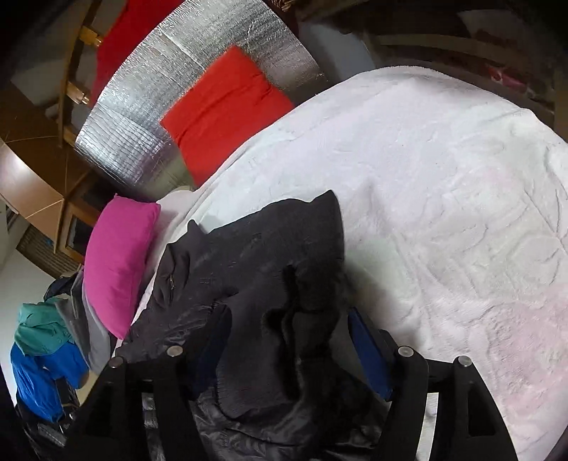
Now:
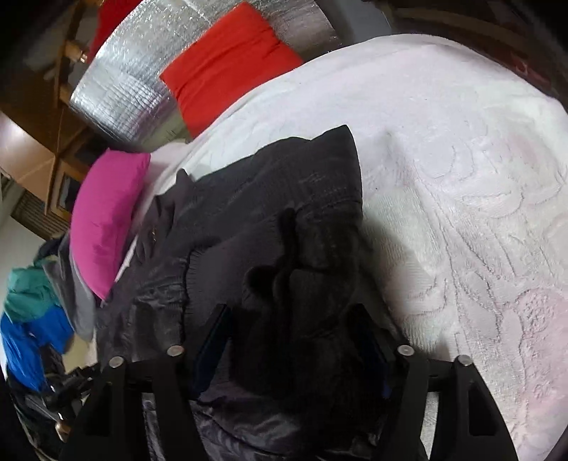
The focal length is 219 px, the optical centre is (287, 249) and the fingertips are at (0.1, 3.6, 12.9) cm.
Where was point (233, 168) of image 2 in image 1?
[241, 223]
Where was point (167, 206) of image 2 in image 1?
[182, 256]
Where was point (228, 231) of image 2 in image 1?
[244, 282]
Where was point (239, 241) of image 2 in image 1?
[255, 290]
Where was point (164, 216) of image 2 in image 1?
[181, 266]
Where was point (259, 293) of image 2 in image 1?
[274, 329]
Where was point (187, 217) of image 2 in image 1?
[203, 267]
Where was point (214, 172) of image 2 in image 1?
[224, 226]
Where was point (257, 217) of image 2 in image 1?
[267, 271]
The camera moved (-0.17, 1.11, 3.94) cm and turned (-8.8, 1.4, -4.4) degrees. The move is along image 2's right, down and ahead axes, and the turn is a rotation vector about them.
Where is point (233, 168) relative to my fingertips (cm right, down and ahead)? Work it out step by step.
Match in image 1: (241, 223)
Lens distortion: too large to triangulate
Depth by eye ≈ 21.5 cm
Right of the camera ≈ -5.7 cm
Down from the camera ≈ -8.6 cm
Offset = (right, down, depth) - fingertips = (-5.7, -8.6, 21.5) - (0.1, 3.6, 12.9) = (-5.8, -12.2, 8.6) cm
Is that point where the fingertips would close? no
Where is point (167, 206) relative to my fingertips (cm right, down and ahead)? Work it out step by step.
Match in image 1: (182, 256)
Lens distortion: too large to triangulate
Depth by eye ≈ 29.5 cm
Right of the camera ≈ -18.3 cm
Down from the camera ≈ -6.6 cm
Offset = (right, down, depth) - fingertips = (-18.3, -6.6, 29.5) - (0.1, 3.6, 12.9) = (-18.4, -10.2, 16.6) cm
Is that point where the fingertips would close? no
